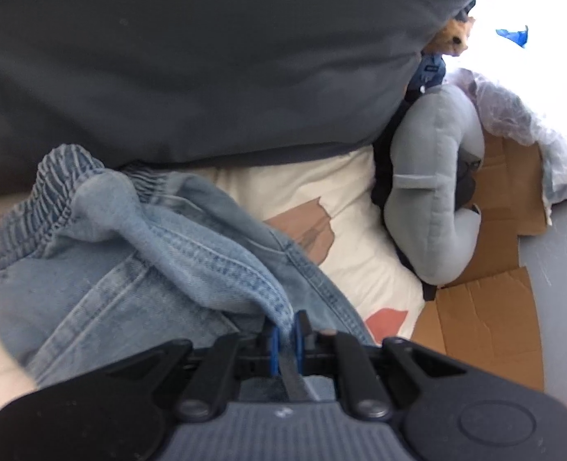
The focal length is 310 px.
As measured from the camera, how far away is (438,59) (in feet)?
1.18

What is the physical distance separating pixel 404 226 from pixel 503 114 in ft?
0.83

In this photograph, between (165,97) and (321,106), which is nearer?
(165,97)

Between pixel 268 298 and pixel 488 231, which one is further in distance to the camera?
pixel 488 231

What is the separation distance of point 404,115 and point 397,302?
22.7 centimetres

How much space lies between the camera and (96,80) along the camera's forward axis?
0.15m

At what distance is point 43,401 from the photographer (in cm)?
4.7

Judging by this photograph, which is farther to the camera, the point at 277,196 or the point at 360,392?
the point at 277,196

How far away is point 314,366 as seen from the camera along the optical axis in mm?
96

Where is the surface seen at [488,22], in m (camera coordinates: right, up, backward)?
(0.351, 0.363, -0.337)

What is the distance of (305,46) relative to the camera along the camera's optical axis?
7.72 inches

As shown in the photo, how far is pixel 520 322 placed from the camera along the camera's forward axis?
0.41 m

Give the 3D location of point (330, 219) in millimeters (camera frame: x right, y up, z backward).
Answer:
(51, 12, -329)

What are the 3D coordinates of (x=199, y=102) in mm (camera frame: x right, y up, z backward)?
(-62, 96, -207)

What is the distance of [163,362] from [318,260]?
0.818 feet

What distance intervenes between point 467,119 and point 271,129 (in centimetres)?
26.4

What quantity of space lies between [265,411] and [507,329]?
0.58 m

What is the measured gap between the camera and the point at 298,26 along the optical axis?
0.584 ft

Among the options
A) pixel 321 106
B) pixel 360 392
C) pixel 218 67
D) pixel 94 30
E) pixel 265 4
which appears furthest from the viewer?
pixel 321 106

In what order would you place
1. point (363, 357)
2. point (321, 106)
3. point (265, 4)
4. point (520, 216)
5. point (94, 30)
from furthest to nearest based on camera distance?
point (520, 216)
point (321, 106)
point (265, 4)
point (94, 30)
point (363, 357)

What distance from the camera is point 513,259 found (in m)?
0.42

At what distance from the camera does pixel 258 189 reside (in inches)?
12.03

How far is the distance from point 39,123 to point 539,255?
2.216 ft
